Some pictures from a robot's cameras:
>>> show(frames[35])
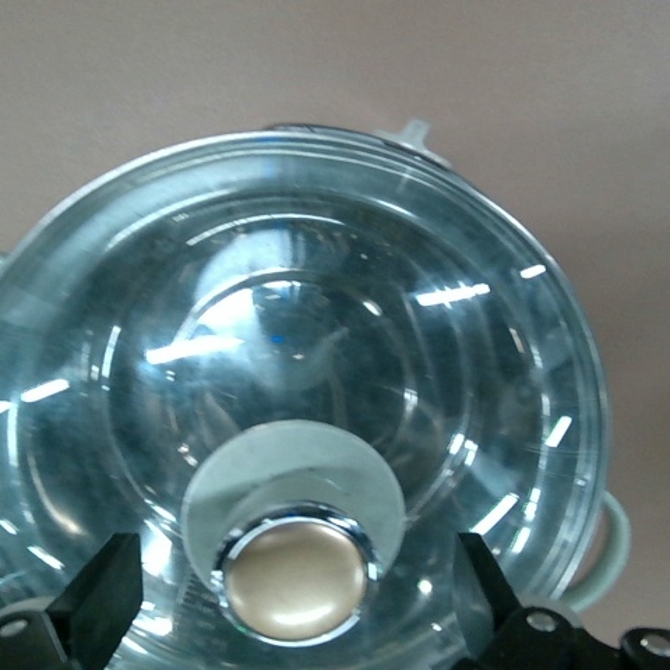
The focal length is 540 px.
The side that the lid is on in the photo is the left.
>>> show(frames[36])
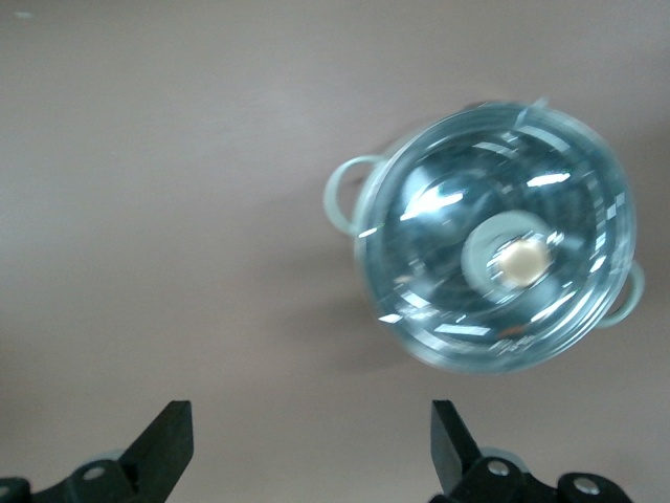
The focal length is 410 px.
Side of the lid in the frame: right.
